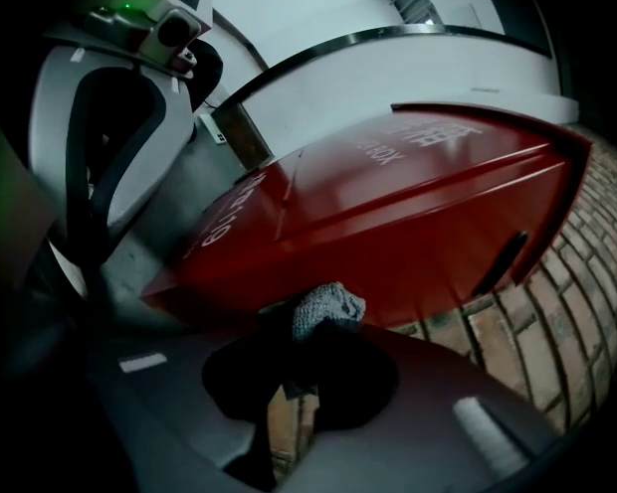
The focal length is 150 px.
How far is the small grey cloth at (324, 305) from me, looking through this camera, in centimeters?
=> approximately 9.3 centimeters
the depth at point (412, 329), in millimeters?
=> approximately 160 millimeters
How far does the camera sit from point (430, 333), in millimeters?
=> approximately 145 millimeters
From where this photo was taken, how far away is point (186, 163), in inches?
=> approximately 14.3 inches
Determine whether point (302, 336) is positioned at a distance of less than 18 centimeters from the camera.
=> yes
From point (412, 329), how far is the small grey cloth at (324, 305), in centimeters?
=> approximately 16.1 centimeters
